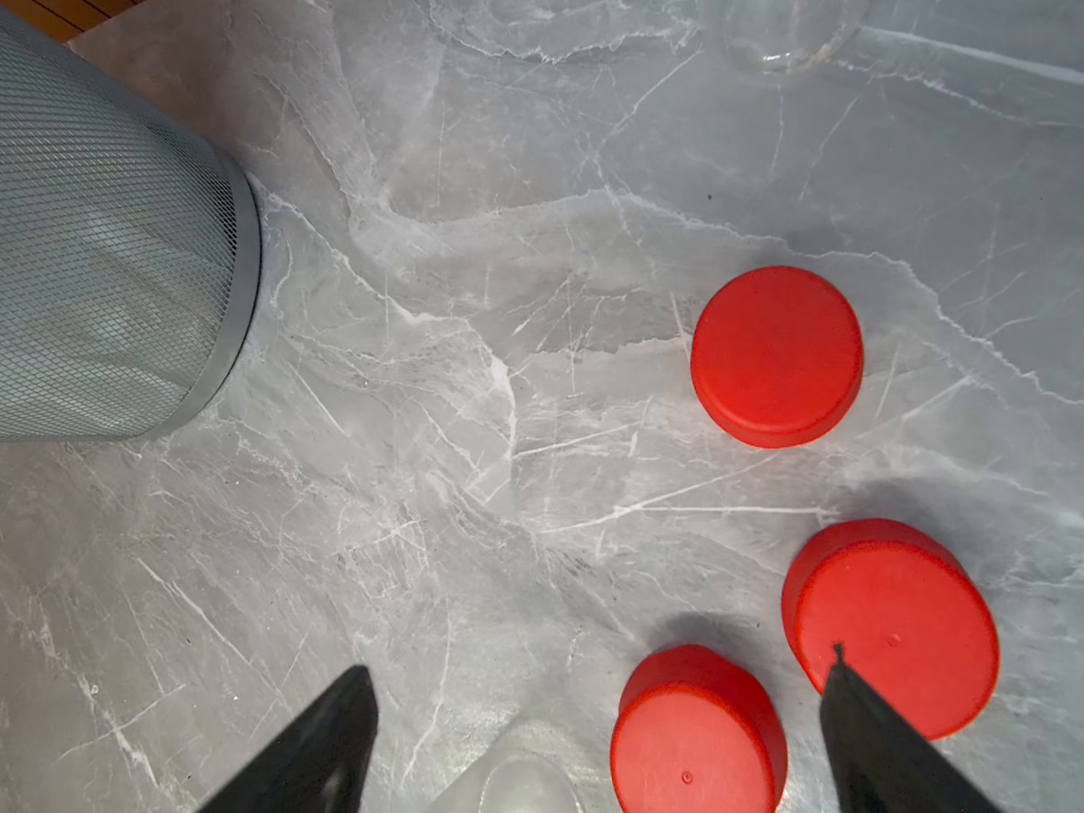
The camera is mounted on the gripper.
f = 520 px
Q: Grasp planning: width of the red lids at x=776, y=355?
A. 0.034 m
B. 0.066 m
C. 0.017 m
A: B. 0.066 m
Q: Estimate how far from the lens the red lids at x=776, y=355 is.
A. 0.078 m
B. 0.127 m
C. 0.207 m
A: C. 0.207 m
